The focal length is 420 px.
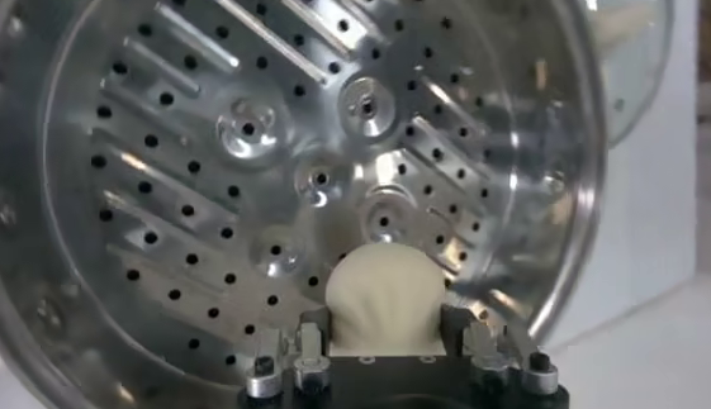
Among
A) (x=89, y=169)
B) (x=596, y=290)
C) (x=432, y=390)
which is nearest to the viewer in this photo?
(x=432, y=390)

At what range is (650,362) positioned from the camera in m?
0.490

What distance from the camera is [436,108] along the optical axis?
274mm

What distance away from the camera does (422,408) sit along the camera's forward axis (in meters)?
0.133

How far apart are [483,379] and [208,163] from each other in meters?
0.177

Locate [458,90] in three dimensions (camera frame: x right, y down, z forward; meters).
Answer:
(0.068, -0.075, 0.277)

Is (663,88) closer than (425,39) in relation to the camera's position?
No

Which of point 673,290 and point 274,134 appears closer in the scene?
point 274,134

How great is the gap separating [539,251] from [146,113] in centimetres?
24.3

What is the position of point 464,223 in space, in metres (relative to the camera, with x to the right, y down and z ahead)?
(0.077, 0.014, 0.292)

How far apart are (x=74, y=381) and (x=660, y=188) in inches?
26.45

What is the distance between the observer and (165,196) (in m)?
0.231

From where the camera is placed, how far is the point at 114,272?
8.95 inches

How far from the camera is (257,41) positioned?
0.230 m

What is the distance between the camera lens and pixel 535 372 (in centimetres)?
14.5

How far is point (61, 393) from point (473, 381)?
15.7 centimetres

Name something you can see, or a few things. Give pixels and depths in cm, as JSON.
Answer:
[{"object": "baozi", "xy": [384, 304], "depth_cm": 22.5}]

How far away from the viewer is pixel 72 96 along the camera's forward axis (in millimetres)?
204
